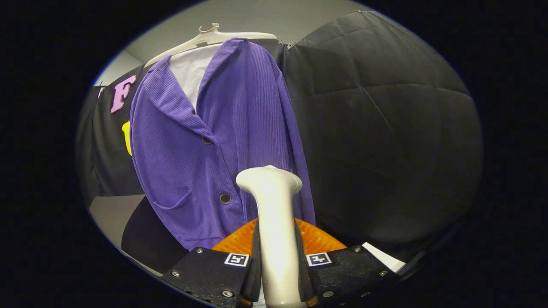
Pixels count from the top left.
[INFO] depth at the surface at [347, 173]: 61.7 centimetres.
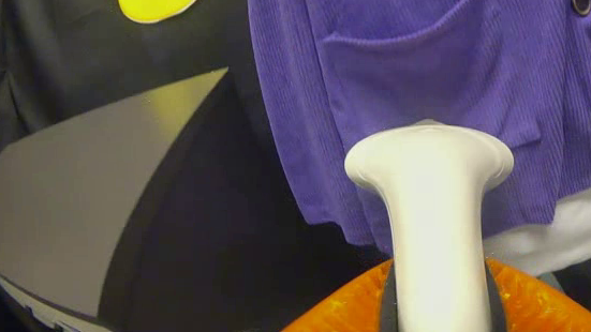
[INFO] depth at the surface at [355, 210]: 29.3 centimetres.
